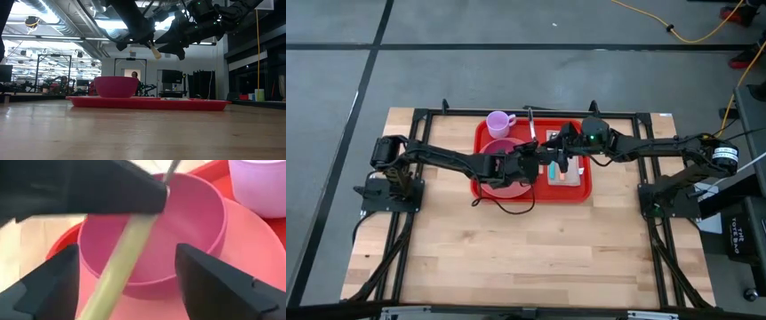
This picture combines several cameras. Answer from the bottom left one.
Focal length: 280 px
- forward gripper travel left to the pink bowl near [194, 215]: 0.19 m
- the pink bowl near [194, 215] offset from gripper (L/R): right by 0.08 m
